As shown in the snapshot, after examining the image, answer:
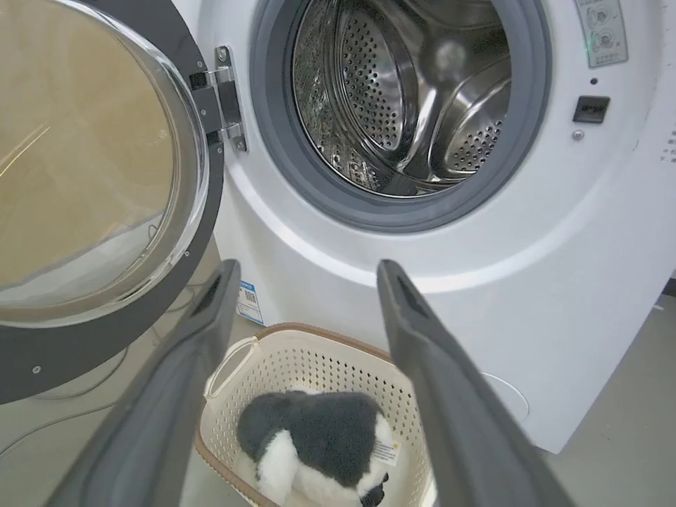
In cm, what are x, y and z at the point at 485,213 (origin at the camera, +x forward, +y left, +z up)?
(39.1, -15.9, 4.4)

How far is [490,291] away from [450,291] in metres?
0.045

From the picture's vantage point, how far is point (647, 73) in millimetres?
266

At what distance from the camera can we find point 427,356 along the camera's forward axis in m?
0.079

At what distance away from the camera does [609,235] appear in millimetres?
328

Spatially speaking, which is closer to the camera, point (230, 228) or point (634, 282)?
point (634, 282)

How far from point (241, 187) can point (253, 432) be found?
36.2cm

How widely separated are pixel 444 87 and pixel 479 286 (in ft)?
1.477

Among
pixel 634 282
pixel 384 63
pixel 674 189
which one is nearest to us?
pixel 674 189

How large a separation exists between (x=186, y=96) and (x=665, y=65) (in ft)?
1.486

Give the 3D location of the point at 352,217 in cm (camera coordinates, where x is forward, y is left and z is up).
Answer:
(48.1, -2.0, 5.0)

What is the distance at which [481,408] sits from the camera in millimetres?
68

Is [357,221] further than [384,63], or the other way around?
[384,63]

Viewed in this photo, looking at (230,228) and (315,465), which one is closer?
(315,465)

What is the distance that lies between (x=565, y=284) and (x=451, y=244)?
11.9cm

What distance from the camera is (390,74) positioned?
0.710 m

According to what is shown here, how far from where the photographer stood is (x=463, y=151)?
2.331 feet

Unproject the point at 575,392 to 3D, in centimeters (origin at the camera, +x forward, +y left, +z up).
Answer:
(43.6, -28.4, -16.7)

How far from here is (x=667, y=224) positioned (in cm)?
30.3

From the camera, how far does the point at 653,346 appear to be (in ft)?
2.268

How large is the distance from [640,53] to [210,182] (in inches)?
18.25

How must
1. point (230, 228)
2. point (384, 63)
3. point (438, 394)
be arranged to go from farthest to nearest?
point (384, 63), point (230, 228), point (438, 394)

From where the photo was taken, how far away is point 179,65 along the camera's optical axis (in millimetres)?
403
